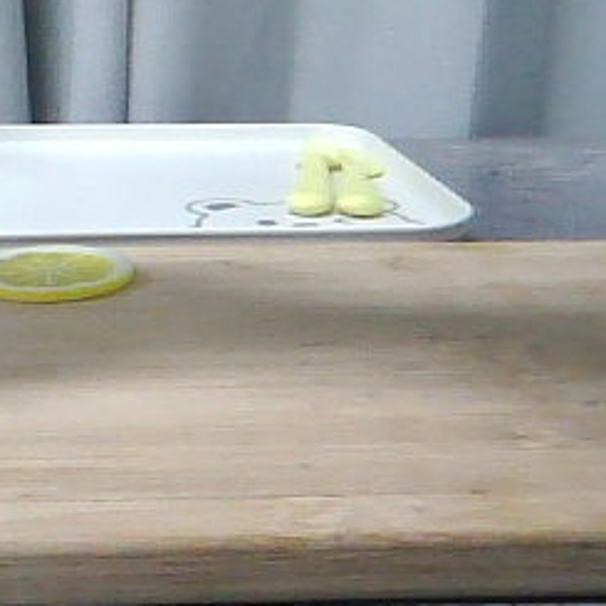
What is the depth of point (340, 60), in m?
0.823
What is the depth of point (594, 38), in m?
0.839
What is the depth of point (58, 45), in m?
0.788
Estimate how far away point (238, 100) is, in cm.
82.6
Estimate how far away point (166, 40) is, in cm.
77.1
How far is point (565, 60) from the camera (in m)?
0.856
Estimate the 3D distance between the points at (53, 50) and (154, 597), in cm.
62.5
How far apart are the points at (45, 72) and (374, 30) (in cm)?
22.0
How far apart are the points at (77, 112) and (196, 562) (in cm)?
58.4
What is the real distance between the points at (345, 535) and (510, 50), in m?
0.658
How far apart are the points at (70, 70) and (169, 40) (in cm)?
6.6
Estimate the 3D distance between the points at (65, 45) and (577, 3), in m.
0.357
